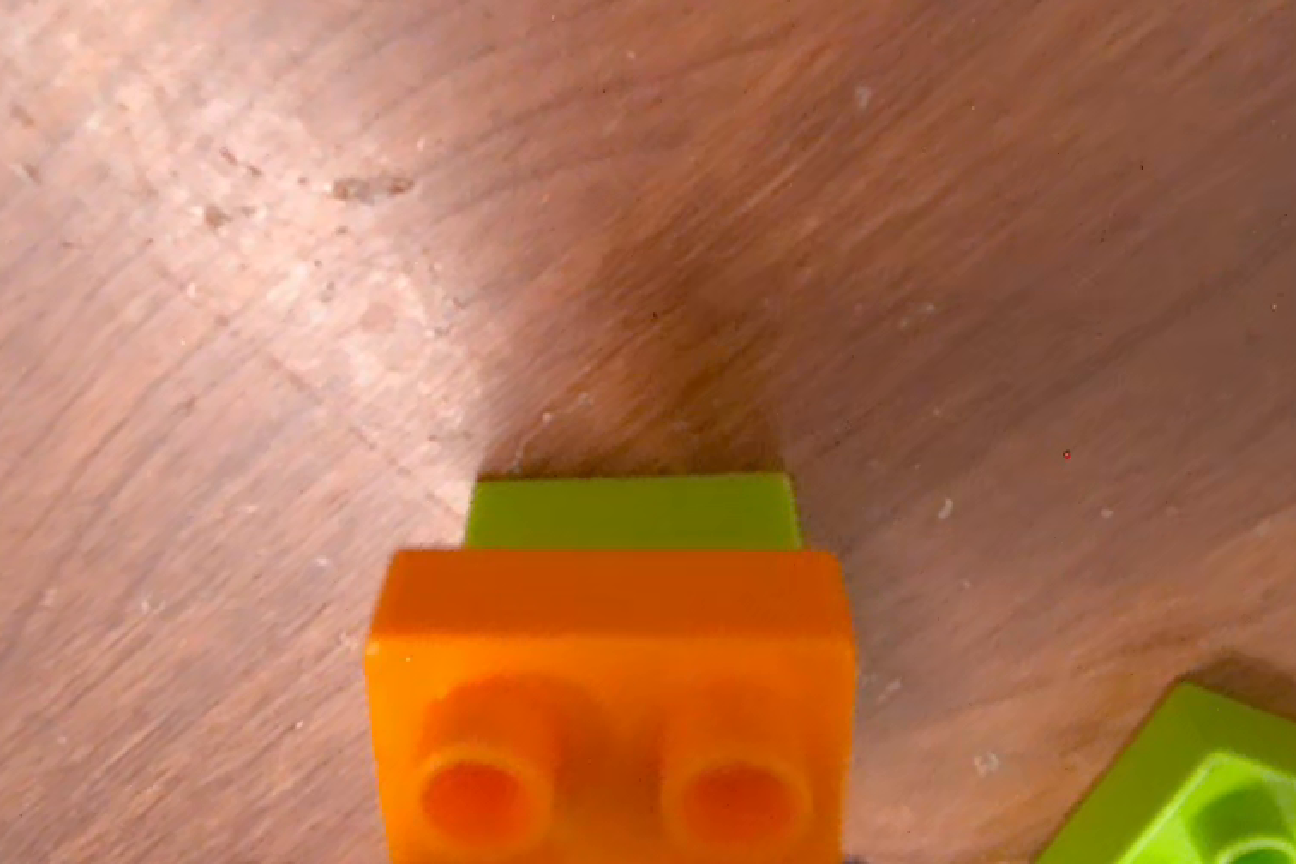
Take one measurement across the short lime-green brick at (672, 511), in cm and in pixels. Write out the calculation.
Actual size ≈ 3.1 cm
Edge pixels: (470, 511), (796, 511)
Size in the image = 796 - 470 = 326 px
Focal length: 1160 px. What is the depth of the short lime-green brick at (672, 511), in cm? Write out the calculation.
Depth = focal length * actual size / size in the image = 1160 * 3.1 / 326 = 11.0 cm
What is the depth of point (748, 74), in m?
0.10
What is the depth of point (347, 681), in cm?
12.8
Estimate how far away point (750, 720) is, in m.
0.08
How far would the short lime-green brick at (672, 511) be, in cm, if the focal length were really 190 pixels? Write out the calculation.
Depth = focal length * actual size / size in the image = 190 * 3.1 / 326 = 1.8 cm
